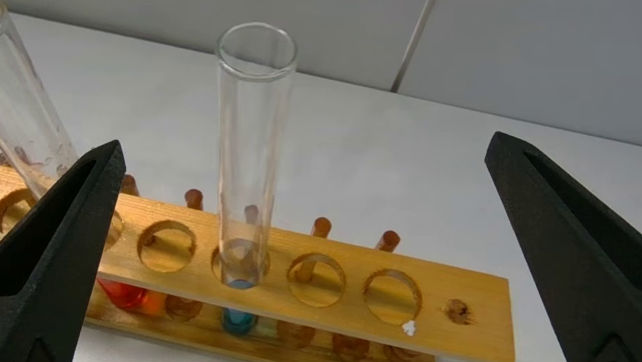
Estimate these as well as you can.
Can you tell how far the surface at (15, 78) is from the camera (inches)? Round it. Leave out the unit.
Answer:
4
Distance of the surface at (410, 210) from the lens (inches)? Round it. Leave out the unit.
Answer:
12
Does the surface at (344, 145) lie beyond 10in of the camera? Write 1 for yes and 0 for no.
Answer:
1
